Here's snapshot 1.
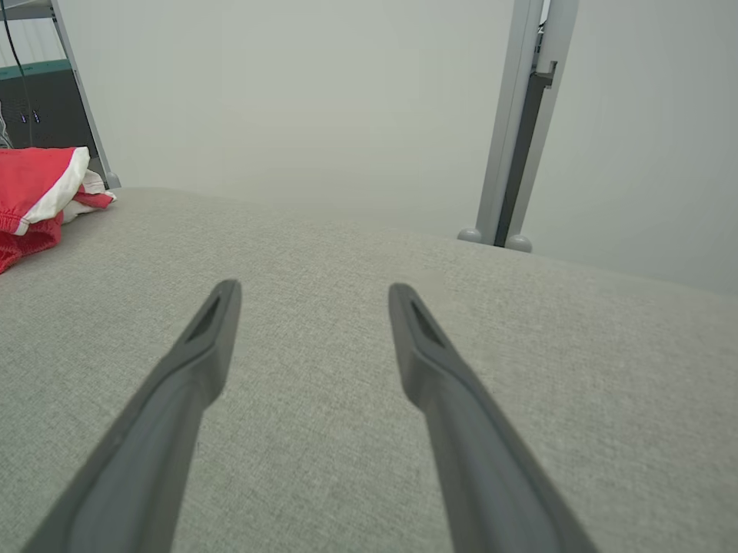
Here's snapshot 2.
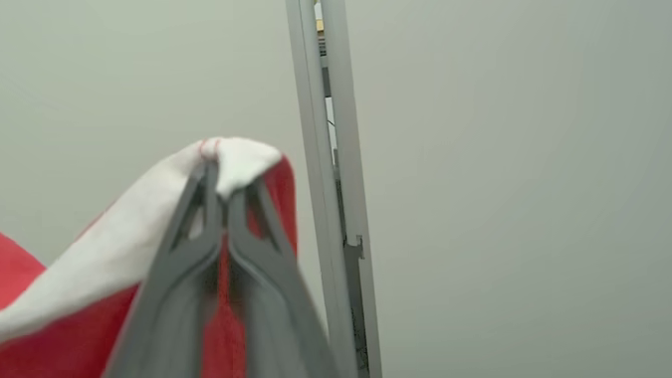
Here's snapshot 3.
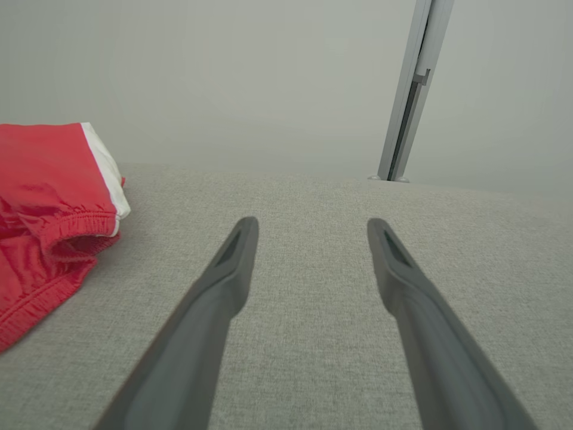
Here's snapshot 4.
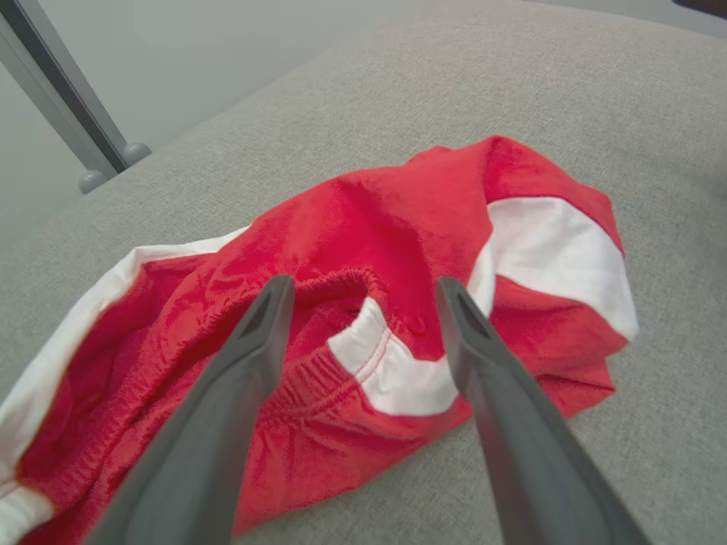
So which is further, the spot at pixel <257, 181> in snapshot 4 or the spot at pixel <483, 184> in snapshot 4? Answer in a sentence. The spot at pixel <257, 181> in snapshot 4 is more distant.
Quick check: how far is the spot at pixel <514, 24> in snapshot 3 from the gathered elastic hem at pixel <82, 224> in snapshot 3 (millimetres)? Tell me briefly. Close to 797 mm.
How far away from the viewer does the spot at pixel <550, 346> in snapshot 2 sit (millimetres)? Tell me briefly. 720 mm, roughly.
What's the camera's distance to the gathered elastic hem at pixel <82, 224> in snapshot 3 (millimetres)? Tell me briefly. About 212 mm.
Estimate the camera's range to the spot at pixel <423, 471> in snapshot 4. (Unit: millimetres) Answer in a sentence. Its depth is about 144 mm.
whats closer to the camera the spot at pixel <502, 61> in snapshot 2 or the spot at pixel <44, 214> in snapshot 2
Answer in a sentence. That would be the spot at pixel <502, 61> in snapshot 2.
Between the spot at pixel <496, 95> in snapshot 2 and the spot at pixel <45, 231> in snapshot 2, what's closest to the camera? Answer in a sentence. I'd say the spot at pixel <496, 95> in snapshot 2.
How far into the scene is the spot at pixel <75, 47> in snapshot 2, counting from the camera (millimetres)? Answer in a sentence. It's 735 mm away.
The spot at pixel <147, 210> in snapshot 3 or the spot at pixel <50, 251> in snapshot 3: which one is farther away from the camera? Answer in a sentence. I think the spot at pixel <147, 210> in snapshot 3.
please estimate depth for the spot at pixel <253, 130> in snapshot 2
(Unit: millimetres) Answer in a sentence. I'd estimate 702 mm.
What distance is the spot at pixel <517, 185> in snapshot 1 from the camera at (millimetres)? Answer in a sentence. It's about 631 mm away.
